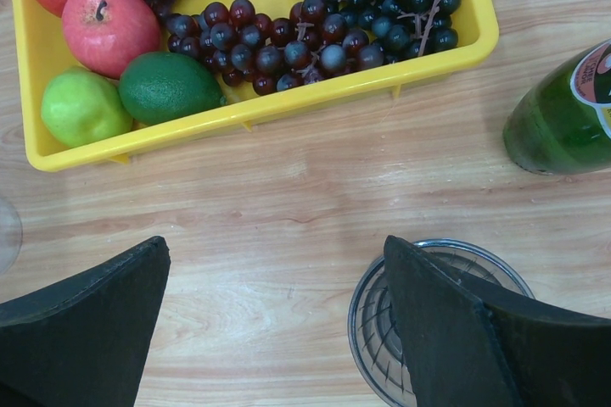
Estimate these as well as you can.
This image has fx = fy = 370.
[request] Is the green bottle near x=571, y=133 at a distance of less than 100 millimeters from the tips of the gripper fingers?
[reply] No.
